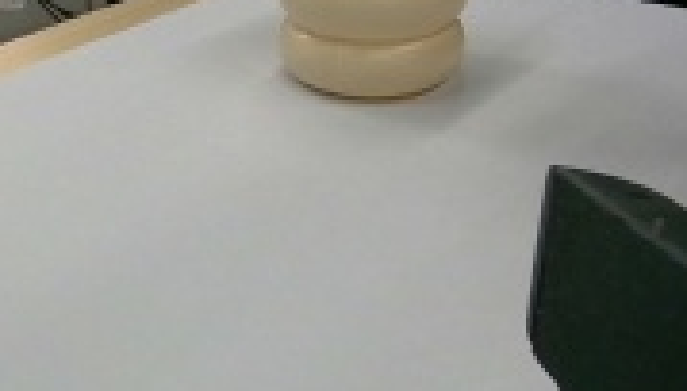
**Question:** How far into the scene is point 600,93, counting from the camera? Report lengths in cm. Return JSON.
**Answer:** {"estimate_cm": 47.2}

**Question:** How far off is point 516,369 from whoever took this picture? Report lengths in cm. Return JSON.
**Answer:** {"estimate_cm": 28.8}

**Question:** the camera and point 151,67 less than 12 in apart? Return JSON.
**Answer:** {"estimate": false}

